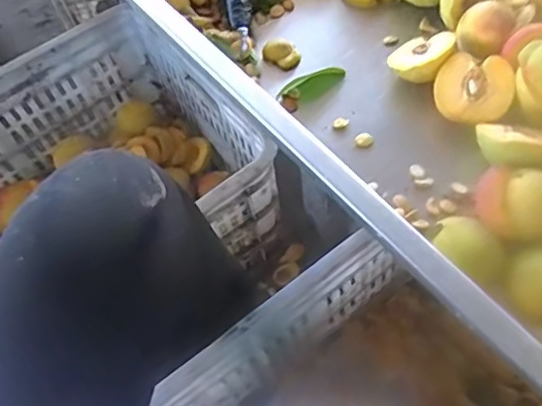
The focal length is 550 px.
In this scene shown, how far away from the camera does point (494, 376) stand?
2.424ft

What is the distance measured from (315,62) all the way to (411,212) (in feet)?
0.64

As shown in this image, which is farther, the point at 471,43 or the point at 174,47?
the point at 174,47

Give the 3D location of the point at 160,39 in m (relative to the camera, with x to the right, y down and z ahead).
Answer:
(-0.156, -0.234, 0.800)

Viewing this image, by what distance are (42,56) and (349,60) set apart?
0.46m

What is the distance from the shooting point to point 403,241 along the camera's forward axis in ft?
1.26

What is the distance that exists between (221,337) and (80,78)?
489mm

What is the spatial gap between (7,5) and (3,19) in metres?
0.05

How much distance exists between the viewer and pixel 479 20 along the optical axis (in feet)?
1.63

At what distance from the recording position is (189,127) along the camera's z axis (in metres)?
0.94

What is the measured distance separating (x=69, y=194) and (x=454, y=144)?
0.34 m

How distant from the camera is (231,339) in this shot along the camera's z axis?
55.5cm

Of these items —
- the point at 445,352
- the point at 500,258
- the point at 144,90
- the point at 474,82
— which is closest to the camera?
the point at 500,258

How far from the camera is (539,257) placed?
1.309 feet

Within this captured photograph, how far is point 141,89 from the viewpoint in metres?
0.93

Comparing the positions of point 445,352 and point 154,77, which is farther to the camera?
point 154,77

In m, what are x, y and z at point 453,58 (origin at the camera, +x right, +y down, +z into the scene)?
(0.163, -0.129, 0.481)

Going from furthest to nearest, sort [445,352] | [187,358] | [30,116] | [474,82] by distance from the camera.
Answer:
[30,116], [445,352], [187,358], [474,82]

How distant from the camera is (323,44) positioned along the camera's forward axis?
56.4 cm

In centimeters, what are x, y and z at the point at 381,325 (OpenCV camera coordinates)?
(15.3, 16.9, 76.2)

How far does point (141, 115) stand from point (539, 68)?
617 millimetres

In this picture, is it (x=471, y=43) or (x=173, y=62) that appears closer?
(x=471, y=43)

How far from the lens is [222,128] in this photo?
79.5cm
